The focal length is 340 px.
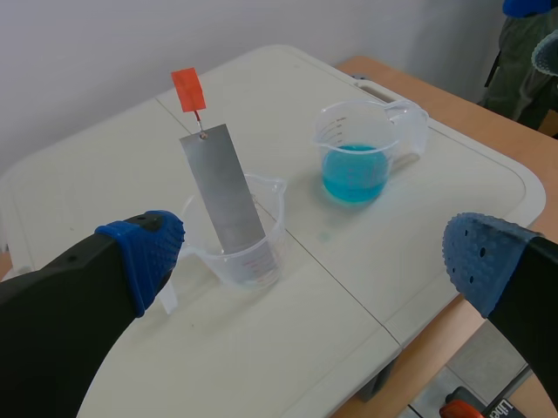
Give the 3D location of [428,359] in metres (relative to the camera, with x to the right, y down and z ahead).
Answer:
(0.215, 0.211, 0.500)

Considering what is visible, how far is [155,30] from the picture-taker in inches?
26.65

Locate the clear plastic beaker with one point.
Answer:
(253,261)

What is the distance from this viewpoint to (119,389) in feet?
0.966

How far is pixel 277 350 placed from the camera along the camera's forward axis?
0.305 m

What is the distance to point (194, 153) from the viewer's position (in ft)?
1.012

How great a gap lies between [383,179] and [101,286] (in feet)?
1.142

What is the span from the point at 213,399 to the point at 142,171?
12.49 inches

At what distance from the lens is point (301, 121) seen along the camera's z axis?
0.506 metres

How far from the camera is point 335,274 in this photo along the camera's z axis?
0.346m

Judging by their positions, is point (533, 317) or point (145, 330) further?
point (145, 330)

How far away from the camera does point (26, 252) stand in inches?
15.74

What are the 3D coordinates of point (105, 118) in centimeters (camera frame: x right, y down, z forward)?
(-37.1, -20.3, 71.3)

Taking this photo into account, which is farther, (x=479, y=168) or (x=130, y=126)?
(x=130, y=126)

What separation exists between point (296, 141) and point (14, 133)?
53.7 cm

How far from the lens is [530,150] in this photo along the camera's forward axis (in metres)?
0.727

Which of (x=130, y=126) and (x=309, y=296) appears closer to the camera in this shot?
(x=309, y=296)

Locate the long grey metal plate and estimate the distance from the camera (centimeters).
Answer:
(223, 187), 32.0 centimeters

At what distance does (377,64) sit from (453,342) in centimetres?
82.9
